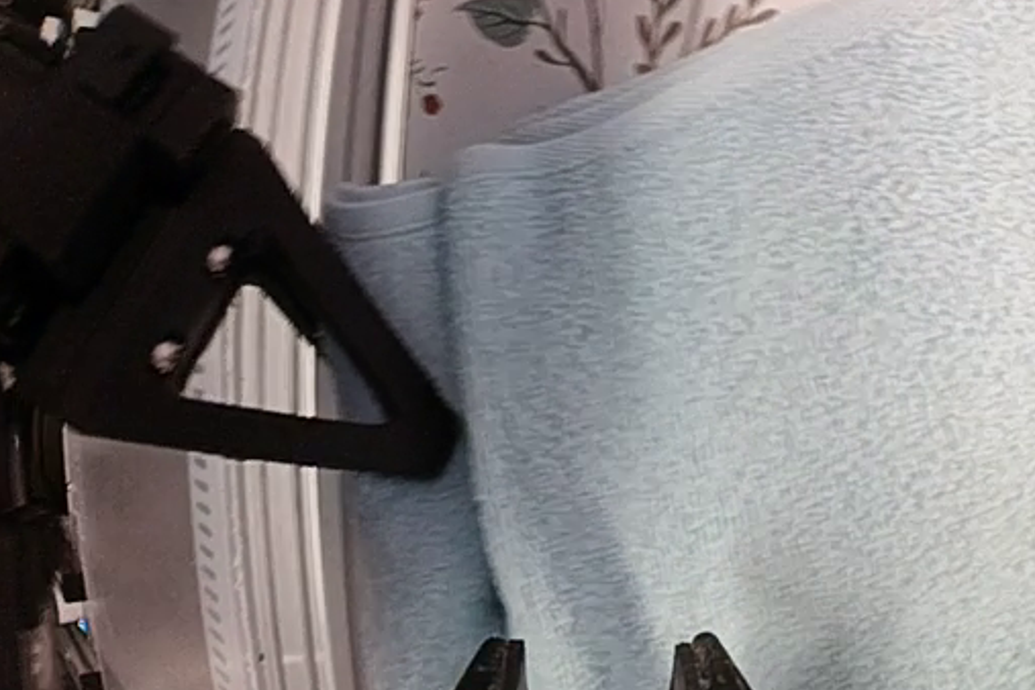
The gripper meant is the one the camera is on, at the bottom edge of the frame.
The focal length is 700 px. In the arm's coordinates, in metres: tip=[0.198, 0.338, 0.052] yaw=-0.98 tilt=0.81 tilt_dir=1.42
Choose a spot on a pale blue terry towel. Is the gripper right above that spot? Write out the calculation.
Pale blue terry towel: pixel (846, 313)
Where the gripper would land: (710, 597)
Error right in the image ≈ 0.025 m
Error up in the image ≈ 0.050 m
Image right, in the arm's axes = (cos(yaw), sin(yaw)) = (cos(-0.98), sin(-0.98)) = (0.557, -0.830)
Image up, in the arm's axes = (-sin(yaw), cos(yaw)) = (0.830, 0.557)
Move = error right × image right + error up × image up = 0.025 × (0.557, -0.830) + 0.050 × (0.830, 0.557) = (0.055, 0.007) m
Target = tip + move = (0.198, 0.338) + (0.055, 0.007) = (0.253, 0.345) m
Length of the move = √(0.055² + 0.007²) = 0.055 m
Lined up (within 0.02 m)? 0.055 ≥ 0.02, so no
